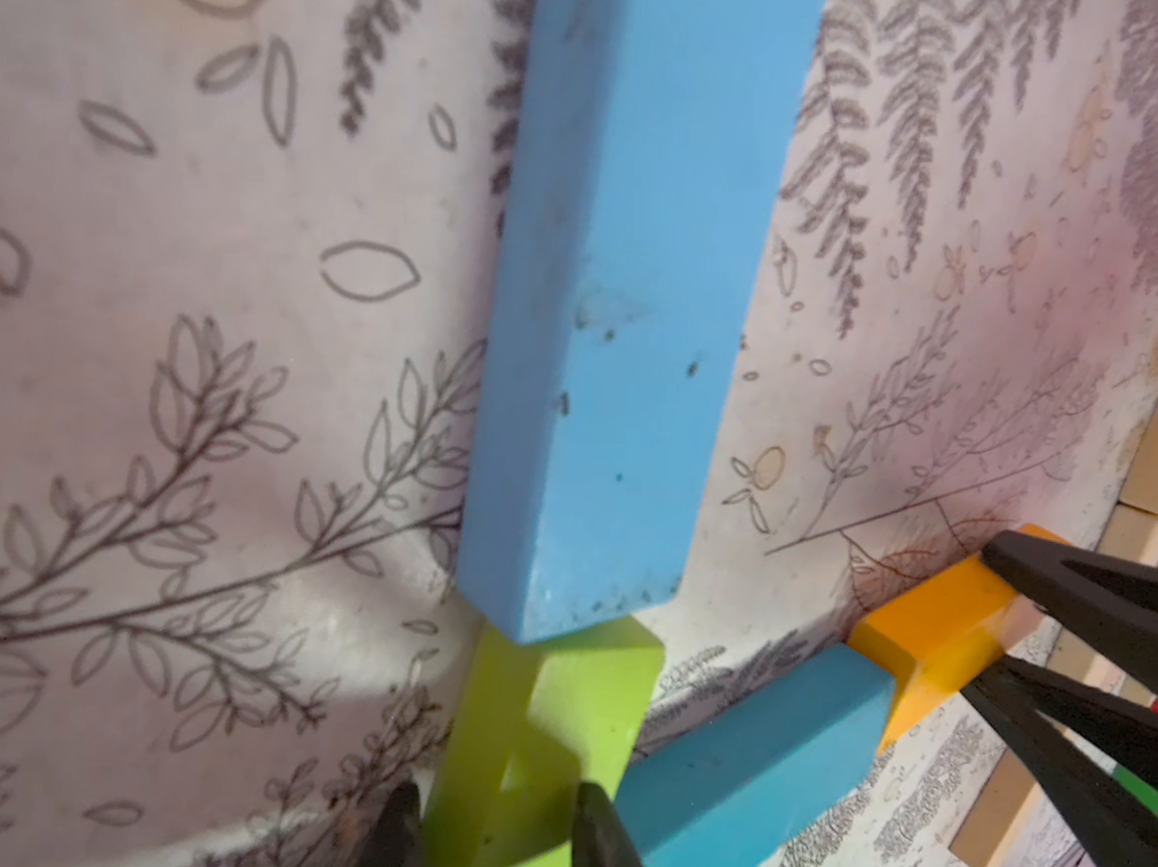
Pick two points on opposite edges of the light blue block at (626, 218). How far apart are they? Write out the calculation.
True size ~ 3.0 cm
Opposite edges: (507, 201), (765, 238)
Size in the image = sqrt((765 - 507)**2 + (238 - 201)**2) = 261 px
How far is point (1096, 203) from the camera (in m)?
0.16
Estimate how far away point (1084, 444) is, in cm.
21.5
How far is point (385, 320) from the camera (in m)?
0.07
